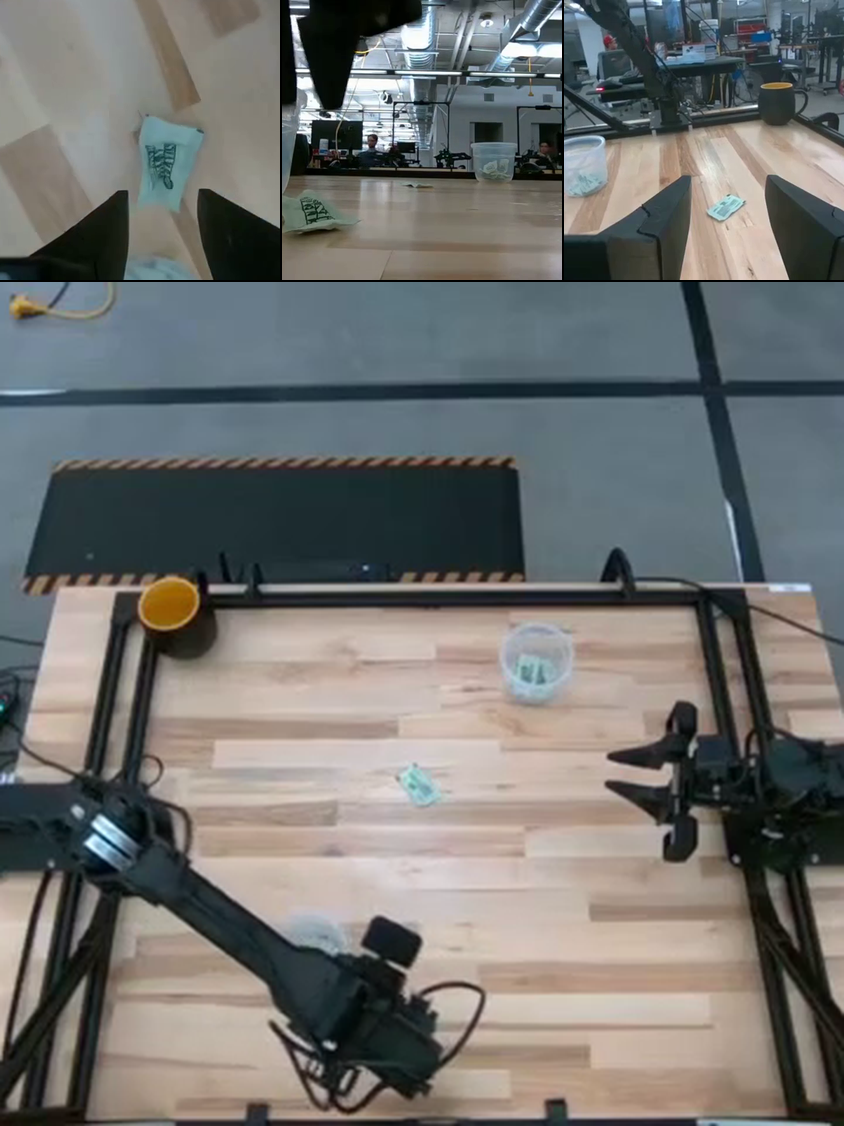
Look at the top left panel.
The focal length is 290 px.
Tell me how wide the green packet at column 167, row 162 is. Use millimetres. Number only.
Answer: 29
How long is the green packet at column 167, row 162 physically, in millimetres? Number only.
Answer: 49
